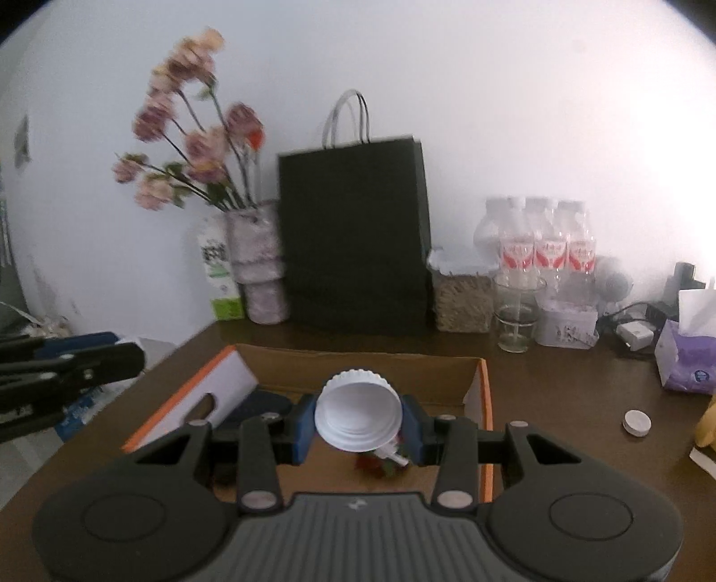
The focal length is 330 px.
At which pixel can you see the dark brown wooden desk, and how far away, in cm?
[560,394], 37.6 cm

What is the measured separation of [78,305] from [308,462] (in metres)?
1.525

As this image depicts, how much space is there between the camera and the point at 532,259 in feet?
1.677

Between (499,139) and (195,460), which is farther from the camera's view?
(499,139)

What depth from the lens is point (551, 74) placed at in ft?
1.276

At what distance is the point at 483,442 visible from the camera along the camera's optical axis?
90 mm

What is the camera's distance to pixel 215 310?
0.717 metres

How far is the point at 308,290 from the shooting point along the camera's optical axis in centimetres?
60.7

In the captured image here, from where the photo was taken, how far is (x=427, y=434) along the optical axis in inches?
3.93

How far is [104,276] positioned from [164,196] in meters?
0.766

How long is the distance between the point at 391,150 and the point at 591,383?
0.450 meters

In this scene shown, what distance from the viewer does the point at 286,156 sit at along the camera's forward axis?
1.710ft

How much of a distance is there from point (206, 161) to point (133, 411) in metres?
0.420

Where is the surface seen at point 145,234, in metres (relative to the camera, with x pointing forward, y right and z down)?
(0.835, -0.649, -0.268)

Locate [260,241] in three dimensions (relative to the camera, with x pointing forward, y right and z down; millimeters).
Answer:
(594, -185, -152)

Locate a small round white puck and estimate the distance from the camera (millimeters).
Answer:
(637, 422), 285 millimeters

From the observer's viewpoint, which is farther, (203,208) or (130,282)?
(130,282)

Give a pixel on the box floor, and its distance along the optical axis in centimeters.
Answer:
(328, 472), 32.2 centimeters

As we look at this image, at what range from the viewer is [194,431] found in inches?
3.22

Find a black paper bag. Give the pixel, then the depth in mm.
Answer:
[354,233], 533 mm

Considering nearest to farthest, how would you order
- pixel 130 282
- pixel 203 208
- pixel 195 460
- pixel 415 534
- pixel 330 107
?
pixel 415 534 < pixel 195 460 < pixel 330 107 < pixel 203 208 < pixel 130 282
